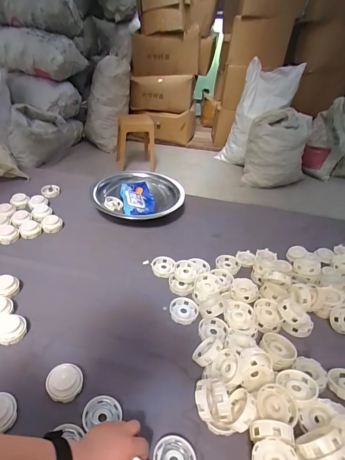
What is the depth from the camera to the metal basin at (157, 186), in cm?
100.0
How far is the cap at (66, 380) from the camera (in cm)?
53.4
